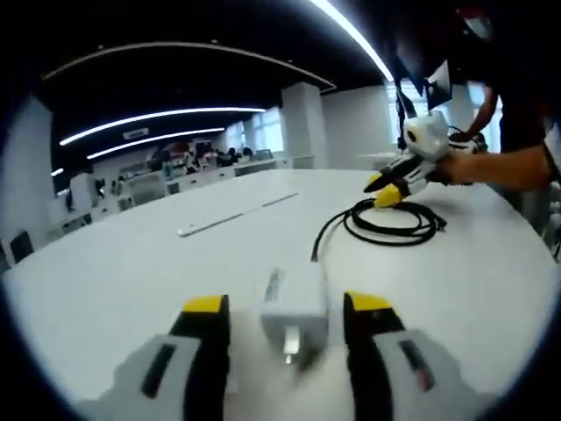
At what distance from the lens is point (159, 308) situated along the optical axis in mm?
123

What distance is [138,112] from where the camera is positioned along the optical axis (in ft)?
9.543

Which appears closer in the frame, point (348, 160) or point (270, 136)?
point (348, 160)

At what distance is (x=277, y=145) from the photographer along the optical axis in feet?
19.098

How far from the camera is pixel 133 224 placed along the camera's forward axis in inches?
15.54

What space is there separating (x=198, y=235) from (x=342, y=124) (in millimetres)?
5295

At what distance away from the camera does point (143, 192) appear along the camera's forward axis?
1.406m

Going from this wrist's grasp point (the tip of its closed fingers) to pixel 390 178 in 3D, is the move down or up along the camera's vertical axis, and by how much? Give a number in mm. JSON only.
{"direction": "up", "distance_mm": 108}

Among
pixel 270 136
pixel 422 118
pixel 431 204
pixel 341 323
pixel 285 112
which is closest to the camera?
pixel 341 323

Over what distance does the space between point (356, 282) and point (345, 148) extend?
5.256 m

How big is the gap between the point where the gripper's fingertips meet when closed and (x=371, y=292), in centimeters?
7.5

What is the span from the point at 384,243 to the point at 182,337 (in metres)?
0.206

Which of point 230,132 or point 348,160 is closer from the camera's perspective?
point 348,160

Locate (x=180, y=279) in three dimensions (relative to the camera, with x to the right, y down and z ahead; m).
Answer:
(-0.112, 0.075, 0.168)

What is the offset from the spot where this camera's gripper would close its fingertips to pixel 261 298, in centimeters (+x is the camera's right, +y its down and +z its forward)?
(-1.5, 2.2, 1.5)

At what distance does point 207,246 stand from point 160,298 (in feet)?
0.368

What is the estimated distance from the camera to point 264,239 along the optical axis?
0.801 ft

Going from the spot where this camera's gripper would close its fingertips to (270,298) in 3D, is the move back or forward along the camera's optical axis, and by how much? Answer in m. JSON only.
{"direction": "back", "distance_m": 0.038}

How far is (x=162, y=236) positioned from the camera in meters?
0.292

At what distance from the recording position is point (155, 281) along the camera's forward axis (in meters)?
0.160

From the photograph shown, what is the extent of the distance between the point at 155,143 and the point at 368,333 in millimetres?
6954

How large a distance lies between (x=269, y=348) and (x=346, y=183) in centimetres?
51.6

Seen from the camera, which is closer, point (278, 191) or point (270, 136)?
point (278, 191)

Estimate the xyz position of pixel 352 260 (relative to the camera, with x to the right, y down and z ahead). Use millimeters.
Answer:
(71, 51, 174)

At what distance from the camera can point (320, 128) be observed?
4.477m

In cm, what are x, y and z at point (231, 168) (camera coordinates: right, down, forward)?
(-75.1, -59.8, 256.8)

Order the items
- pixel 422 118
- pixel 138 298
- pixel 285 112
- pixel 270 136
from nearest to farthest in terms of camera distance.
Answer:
pixel 138 298 → pixel 422 118 → pixel 285 112 → pixel 270 136
